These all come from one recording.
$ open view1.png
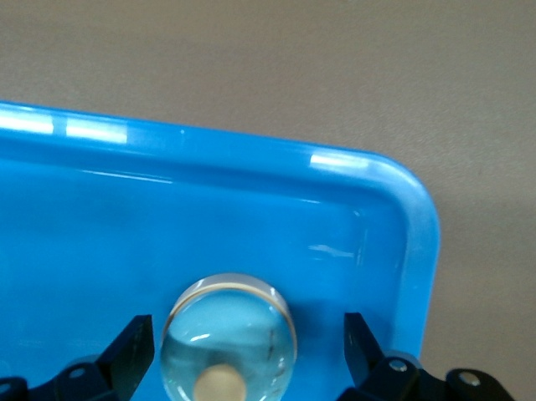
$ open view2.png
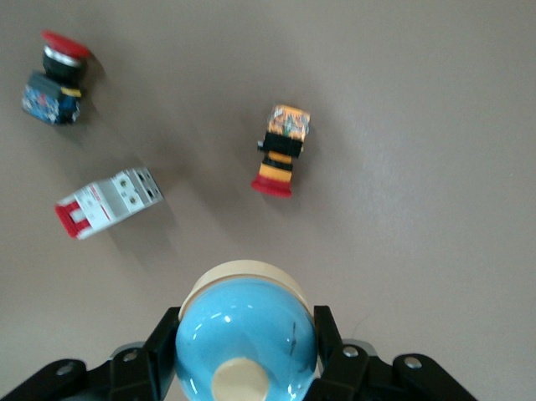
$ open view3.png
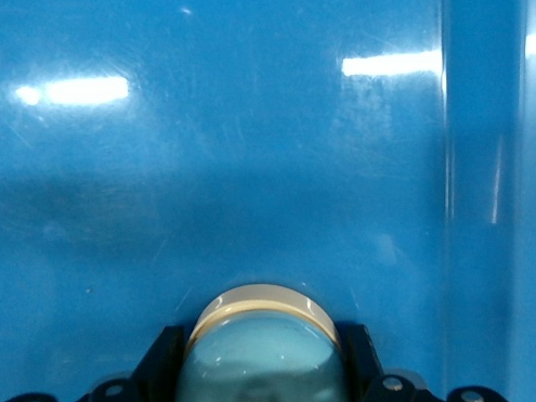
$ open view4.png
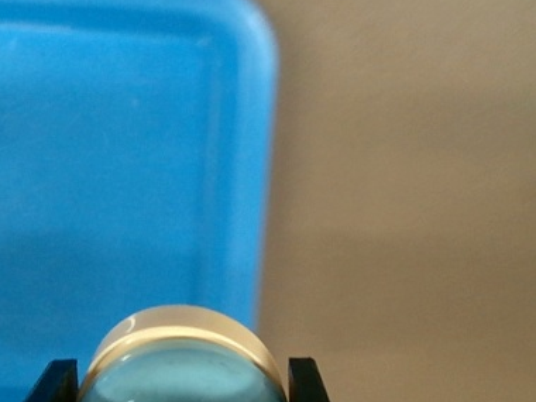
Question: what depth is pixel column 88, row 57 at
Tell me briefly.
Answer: Approximately 24.6cm.

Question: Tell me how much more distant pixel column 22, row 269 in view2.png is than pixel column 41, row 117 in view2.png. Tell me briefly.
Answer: Roughly 7.4cm farther from the camera.

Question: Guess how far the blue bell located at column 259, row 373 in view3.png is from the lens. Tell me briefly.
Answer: About 12.8cm.

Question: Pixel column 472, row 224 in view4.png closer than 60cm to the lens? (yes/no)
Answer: yes

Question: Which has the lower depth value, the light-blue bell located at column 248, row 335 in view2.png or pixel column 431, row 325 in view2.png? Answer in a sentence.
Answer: The light-blue bell located at column 248, row 335 in view2.png is closer.

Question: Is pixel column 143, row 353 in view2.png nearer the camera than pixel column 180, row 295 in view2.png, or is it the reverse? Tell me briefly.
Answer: Pixel column 143, row 353 in view2.png.

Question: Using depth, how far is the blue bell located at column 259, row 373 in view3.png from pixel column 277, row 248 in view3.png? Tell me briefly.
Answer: Around 4.3cm, point to point.

